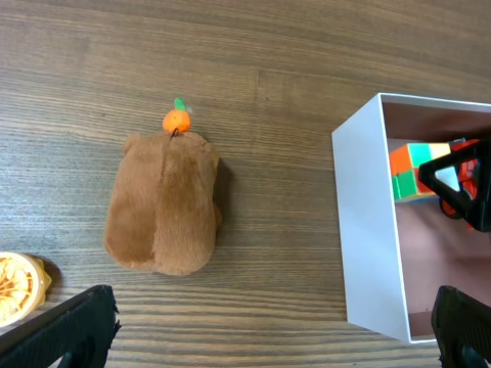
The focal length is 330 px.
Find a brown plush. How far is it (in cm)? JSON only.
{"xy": [163, 224], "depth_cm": 20.7}
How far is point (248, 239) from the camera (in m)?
0.305
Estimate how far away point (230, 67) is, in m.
0.341
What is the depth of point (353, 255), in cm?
30.1
